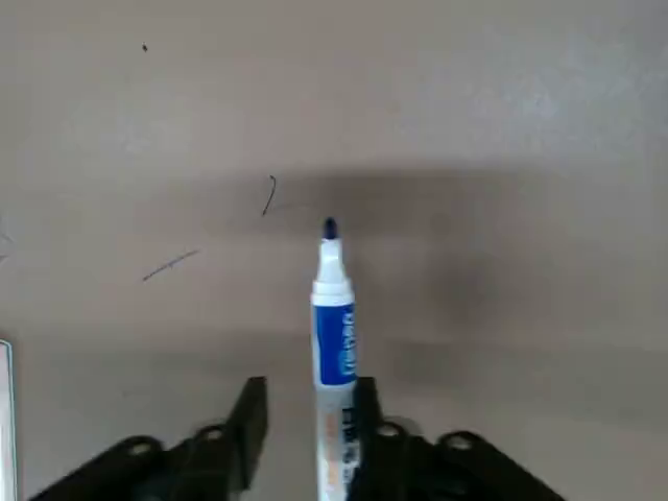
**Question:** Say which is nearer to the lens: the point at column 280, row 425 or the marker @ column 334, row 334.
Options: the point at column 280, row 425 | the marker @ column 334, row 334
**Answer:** the marker @ column 334, row 334

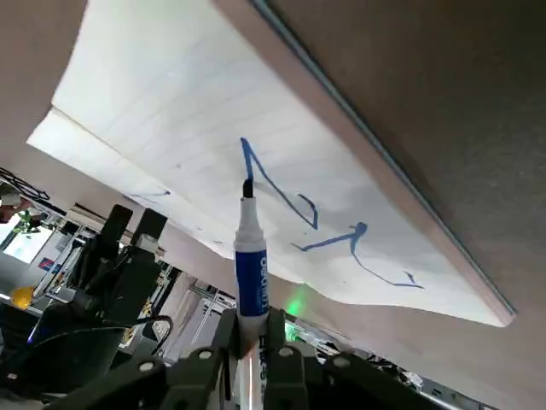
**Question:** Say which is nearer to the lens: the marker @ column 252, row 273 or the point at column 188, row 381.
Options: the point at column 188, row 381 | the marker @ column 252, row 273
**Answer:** the point at column 188, row 381

